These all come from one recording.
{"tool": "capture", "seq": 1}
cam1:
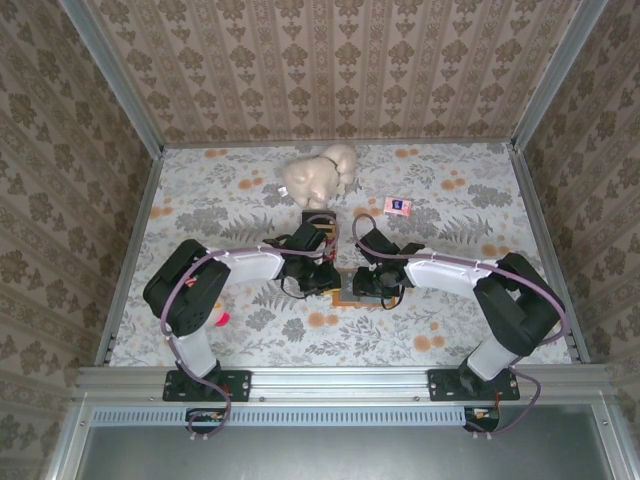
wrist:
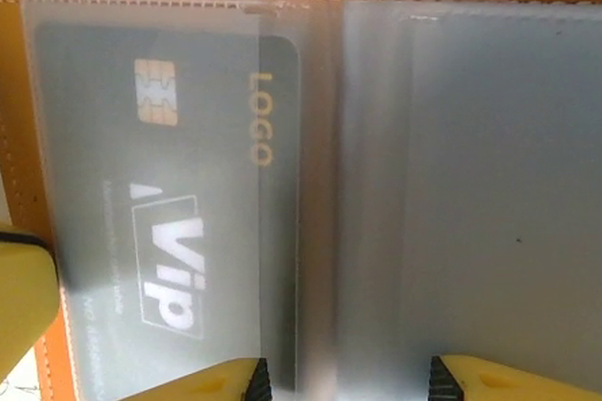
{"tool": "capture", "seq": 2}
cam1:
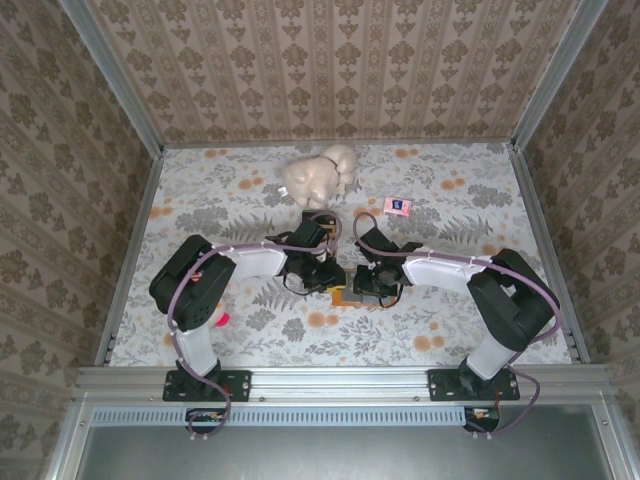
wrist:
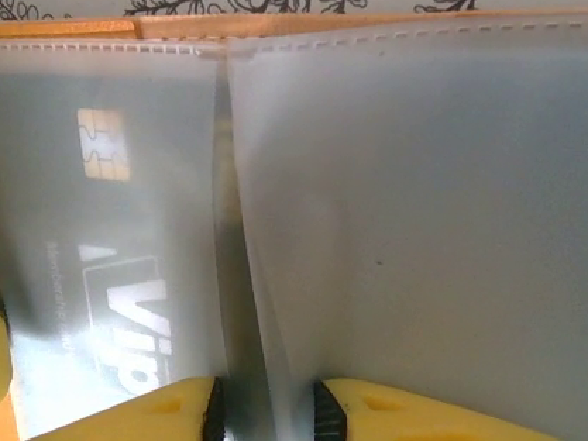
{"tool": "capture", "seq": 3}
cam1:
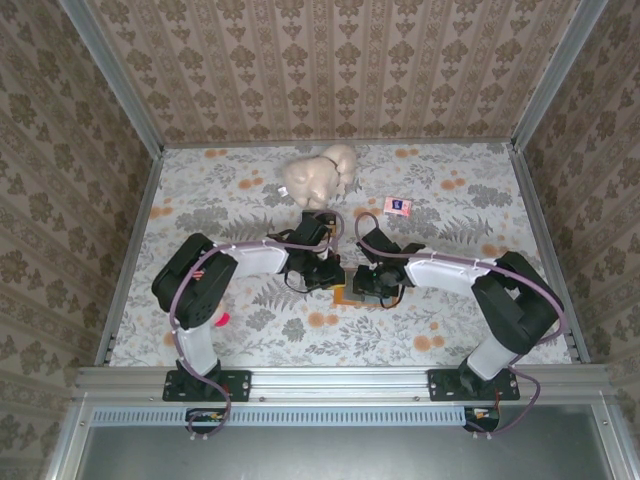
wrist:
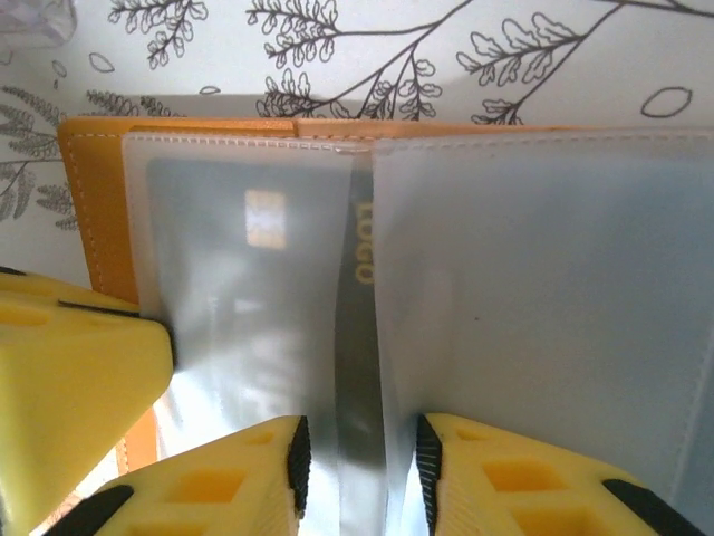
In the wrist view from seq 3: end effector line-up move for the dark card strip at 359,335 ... 1 millimeter to the left and 23 millimeters up
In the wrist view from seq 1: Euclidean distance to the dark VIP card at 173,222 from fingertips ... 43 millimeters
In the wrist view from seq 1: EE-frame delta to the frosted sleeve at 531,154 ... 25 millimeters to the right, 43 millimeters up and 0 millimeters back
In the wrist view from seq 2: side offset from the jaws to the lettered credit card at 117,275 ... 26 millimeters to the left
